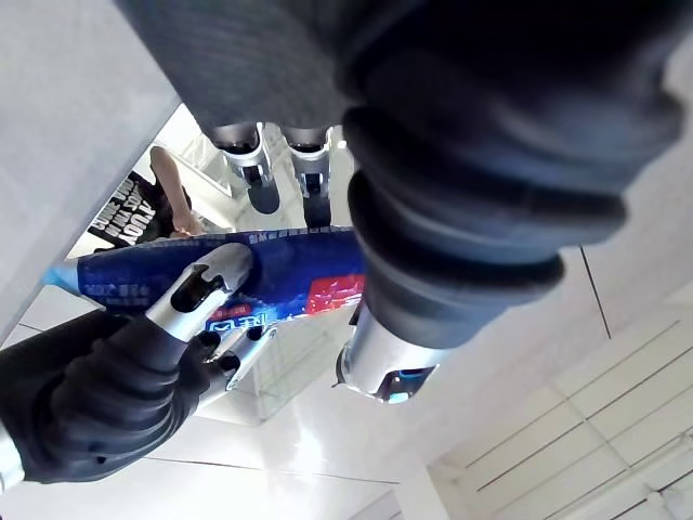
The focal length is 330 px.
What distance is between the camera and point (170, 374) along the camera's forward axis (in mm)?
164

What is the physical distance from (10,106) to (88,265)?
1.182 ft

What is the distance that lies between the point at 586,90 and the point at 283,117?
0.085 metres

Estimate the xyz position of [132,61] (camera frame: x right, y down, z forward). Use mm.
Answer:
(-257, -244, 380)

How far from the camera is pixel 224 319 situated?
20.4 cm

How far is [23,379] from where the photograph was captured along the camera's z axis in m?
0.159

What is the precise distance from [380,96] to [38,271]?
646 millimetres

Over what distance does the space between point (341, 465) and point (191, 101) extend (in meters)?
1.315

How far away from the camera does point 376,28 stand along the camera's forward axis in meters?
0.064

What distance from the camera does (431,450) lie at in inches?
49.26

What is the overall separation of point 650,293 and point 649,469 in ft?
2.699

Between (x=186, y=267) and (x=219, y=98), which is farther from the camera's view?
(x=186, y=267)

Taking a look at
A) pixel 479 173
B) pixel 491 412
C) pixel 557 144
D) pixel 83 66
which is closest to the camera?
pixel 557 144

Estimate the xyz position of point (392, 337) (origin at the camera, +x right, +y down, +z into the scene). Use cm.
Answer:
(1.4, 2.4, 12.2)

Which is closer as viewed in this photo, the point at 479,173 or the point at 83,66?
the point at 479,173

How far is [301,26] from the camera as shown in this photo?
0.076 metres

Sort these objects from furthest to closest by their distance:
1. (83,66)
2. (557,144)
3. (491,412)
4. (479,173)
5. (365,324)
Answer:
1. (491,412)
2. (83,66)
3. (365,324)
4. (479,173)
5. (557,144)

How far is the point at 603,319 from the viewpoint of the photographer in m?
0.984

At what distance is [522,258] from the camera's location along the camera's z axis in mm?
85

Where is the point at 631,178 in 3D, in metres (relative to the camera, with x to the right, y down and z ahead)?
(0.049, -0.017, 0.058)

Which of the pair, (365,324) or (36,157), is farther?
(36,157)

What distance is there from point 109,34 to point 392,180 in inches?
18.20

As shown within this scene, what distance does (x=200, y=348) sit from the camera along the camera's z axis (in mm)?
240
